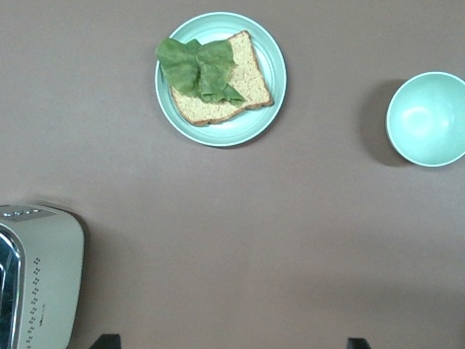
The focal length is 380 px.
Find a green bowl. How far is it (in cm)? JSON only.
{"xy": [433, 113], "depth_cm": 59.0}
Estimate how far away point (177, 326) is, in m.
0.641
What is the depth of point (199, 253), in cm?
62.9
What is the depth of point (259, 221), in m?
0.622
